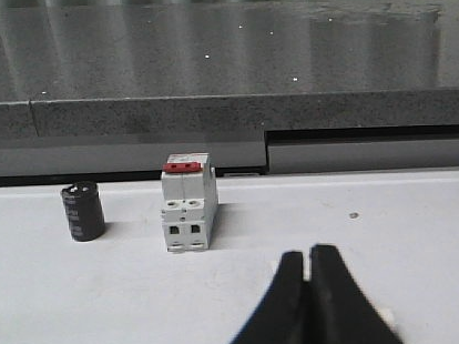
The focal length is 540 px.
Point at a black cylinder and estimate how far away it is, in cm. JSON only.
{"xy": [81, 199], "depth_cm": 46.8}
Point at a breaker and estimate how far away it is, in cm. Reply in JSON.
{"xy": [190, 190], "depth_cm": 46.1}
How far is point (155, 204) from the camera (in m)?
0.54
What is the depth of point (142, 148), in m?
0.57
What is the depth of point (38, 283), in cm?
43.5
